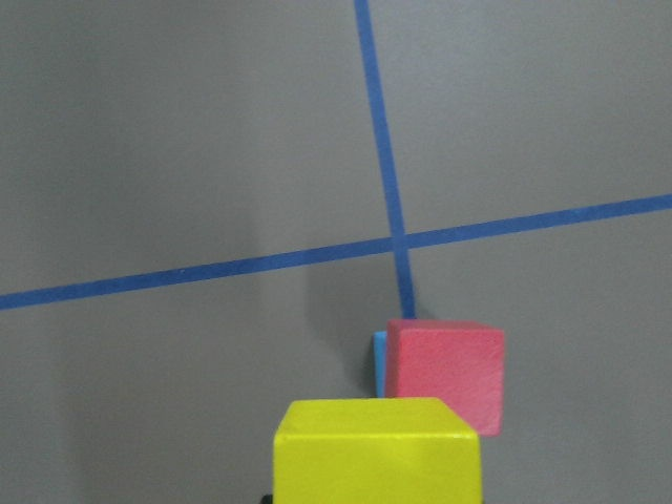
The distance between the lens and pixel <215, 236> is 13.1 inches.
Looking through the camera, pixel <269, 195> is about 13.2 inches away.
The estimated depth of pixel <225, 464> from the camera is 12.8 inches.
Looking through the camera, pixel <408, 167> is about 13.3 inches away.
